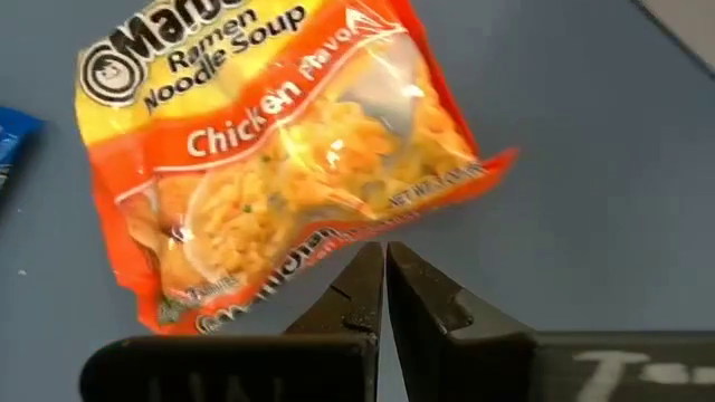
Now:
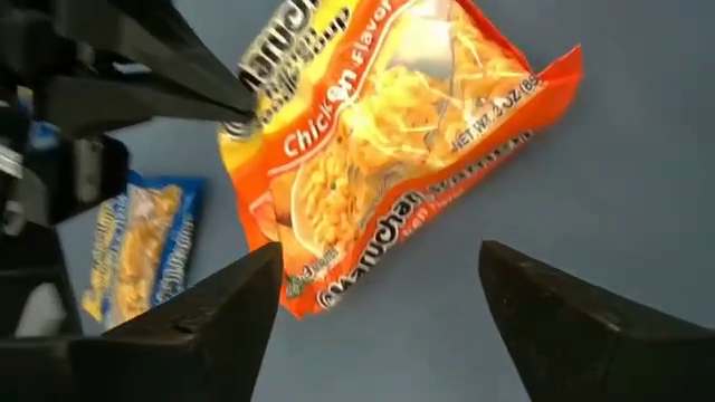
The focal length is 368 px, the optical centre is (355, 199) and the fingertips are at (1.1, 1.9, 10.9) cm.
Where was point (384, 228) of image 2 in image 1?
[291, 259]
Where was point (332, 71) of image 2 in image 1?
[271, 75]
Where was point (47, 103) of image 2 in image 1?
out of view
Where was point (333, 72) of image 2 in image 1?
[272, 76]
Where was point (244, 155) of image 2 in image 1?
[116, 128]
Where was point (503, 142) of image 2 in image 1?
[433, 208]
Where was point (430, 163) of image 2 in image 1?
[364, 214]
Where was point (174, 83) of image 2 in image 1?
out of view
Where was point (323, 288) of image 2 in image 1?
[208, 314]
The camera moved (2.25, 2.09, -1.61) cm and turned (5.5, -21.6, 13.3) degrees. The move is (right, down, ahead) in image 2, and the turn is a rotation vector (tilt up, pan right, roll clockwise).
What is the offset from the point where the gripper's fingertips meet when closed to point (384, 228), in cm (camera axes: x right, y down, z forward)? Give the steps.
Same point in image 1: (291, 259)
Lens distortion: small
With the camera's turn undone = (291, 259) rotated by (-5.5, 21.6, -13.3) degrees = (451, 294)
Shift in x = 451 - 384 = 67 px
Pixels from centre = 451 - 355 = 96 px
Depth = (focal length × move right - pixels from centre × move ahead) / shift = (368 × 2.25 - 96 × (-1.61)) / 67 = (828 - (-154.56)) / 67 = 982.56 / 67 = 14.7 cm
Right of the camera = (x - centre x) × depth / focal length = (384 - 355) × 14.7 / 368 = 1.2 cm
Down from the camera = (y - centre y) × depth / focal length = (228 - 199) × 14.7 / 368 = 1.2 cm
Offset = (right, down, depth) - fingertips = (1.2, 1.2, 14.7) - (1.1, 1.9, 10.9) = (0.1, -0.7, 3.8) cm
Between the fingers? no
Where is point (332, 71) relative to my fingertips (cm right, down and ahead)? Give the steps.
Same point in image 1: (271, 75)
Lens distortion: small
With the camera's turn undone = (271, 75) rotated by (-5.5, 21.6, -13.3) degrees = (390, 122)
Shift in x = 390 - 332 = 58 px
Pixels from centre = 390 - 355 = 35 px
Depth = (focal length × move right - pixels from centre × move ahead) / shift = (368 × 2.25 - 35 × (-1.61)) / 58 = (828 - (-56.35)) / 58 = 884.35 / 58 = 15.2 cm
Right of the camera = (x - centre x) × depth / focal length = (332 - 355) × 15.2 / 368 = -0.9 cm
Down from the camera = (y - centre y) × depth / focal length = (71 - 199) × 15.2 / 368 = -5.3 cm
Offset = (right, down, depth) - fingertips = (-0.9, -5.3, 15.2) - (1.1, 1.9, 10.9) = (-2.0, -7.2, 4.3) cm
Between the fingers? no
